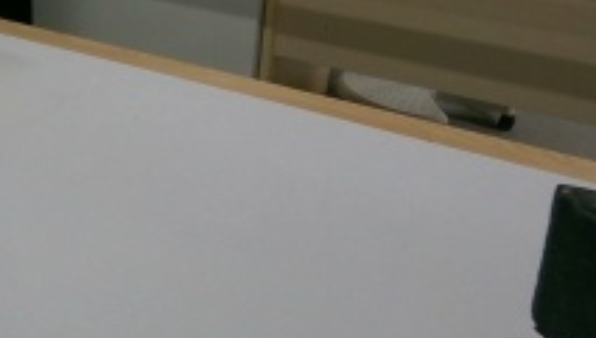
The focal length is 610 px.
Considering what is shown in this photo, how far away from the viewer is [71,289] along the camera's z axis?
0.249 m

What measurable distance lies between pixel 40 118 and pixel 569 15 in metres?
1.241

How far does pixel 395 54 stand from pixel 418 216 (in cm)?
122.4

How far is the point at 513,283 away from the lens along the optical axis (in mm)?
304

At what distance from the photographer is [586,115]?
4.686 feet

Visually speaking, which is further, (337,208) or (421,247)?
(337,208)

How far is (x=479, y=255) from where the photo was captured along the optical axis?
0.322 m

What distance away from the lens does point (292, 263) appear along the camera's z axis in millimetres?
292

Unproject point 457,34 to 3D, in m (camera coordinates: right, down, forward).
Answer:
(0.357, -0.307, 1.457)

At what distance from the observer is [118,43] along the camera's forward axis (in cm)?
173.3

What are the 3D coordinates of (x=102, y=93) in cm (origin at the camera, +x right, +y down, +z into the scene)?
(-15.2, -5.9, 45.4)

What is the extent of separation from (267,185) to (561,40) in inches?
47.55

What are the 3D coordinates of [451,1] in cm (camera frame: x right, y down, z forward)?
(33.9, -37.8, 143.3)

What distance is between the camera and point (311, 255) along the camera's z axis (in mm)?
301

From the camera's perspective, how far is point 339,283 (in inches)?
11.18

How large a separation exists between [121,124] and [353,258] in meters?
0.195

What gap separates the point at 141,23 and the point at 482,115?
119.5cm

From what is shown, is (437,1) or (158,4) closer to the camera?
(437,1)

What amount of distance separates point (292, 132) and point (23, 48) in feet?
0.907

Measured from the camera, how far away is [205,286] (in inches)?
10.45

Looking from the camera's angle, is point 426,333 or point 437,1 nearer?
point 426,333

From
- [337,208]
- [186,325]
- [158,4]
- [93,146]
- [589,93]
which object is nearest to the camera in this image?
[186,325]

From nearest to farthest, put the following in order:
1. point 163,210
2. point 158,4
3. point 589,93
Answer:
point 163,210 < point 589,93 < point 158,4
